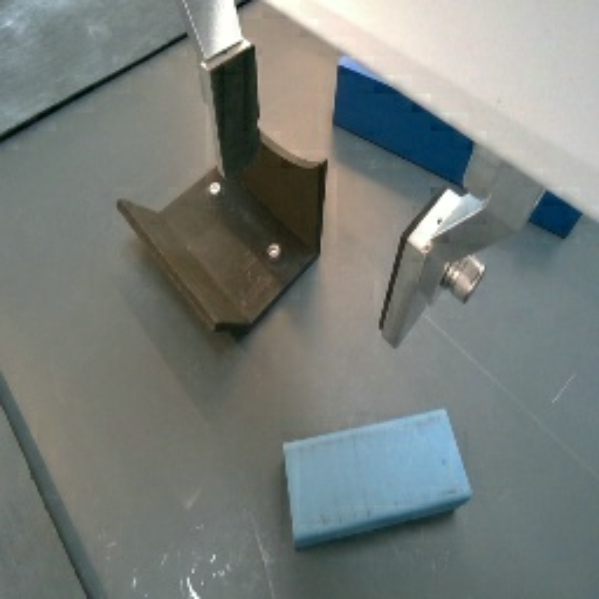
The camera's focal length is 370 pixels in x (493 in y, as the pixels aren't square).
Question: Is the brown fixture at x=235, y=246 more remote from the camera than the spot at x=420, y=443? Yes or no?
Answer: yes

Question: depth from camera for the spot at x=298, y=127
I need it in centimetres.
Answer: 37.7 centimetres

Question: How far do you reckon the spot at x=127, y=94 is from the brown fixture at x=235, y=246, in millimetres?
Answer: 217 millimetres

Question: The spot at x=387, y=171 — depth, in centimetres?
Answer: 34.9 centimetres

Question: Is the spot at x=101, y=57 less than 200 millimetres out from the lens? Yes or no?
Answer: no

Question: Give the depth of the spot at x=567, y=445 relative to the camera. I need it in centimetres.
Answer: 23.7 centimetres

